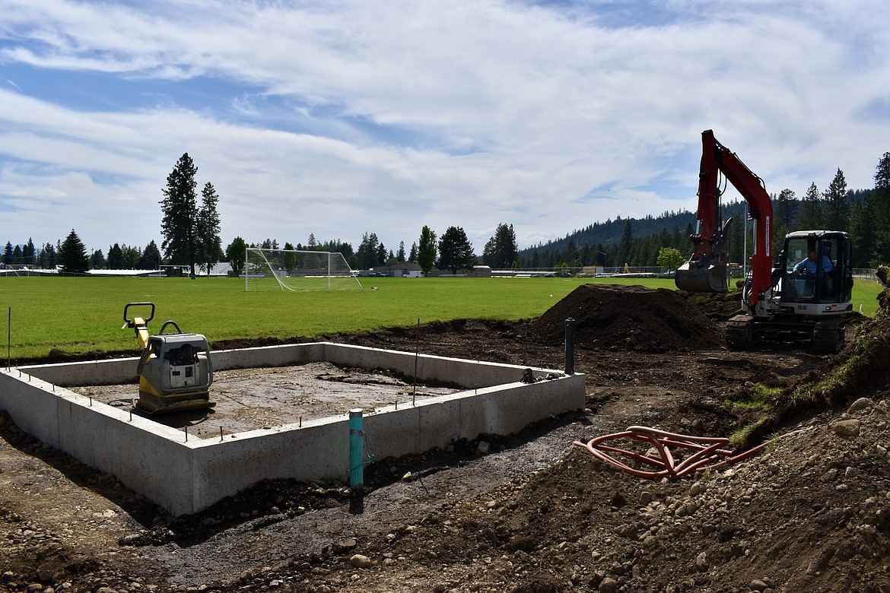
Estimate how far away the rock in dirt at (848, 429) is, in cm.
441.4
